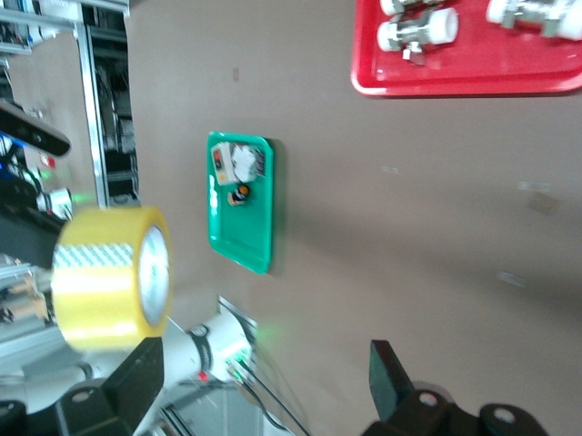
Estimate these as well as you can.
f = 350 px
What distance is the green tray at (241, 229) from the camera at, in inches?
approx. 36.6 in
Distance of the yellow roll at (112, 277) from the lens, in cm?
approx. 23.8 cm
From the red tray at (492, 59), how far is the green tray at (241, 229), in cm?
approx. 66.3 cm
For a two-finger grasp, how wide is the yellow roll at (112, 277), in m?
approx. 0.092 m
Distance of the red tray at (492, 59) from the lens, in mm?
approx. 453 mm
